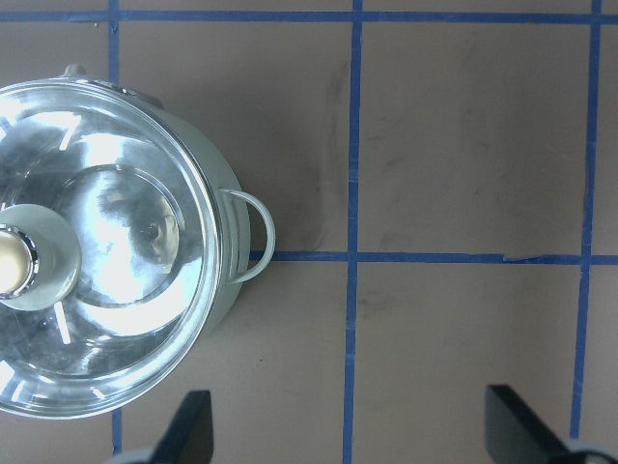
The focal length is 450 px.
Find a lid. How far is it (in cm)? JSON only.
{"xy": [110, 253], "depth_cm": 40.8}
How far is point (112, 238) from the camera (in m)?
0.407
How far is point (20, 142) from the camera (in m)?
0.360
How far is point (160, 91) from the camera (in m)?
0.444
